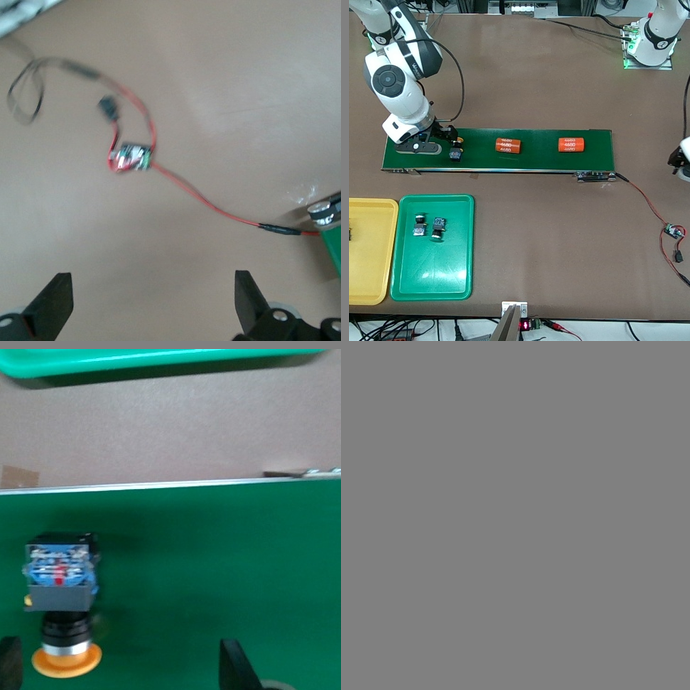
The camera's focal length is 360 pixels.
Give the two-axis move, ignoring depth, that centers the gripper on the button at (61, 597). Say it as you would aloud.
Left three centimetres, up two centimetres.
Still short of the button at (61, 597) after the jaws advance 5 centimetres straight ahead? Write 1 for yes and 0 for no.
0
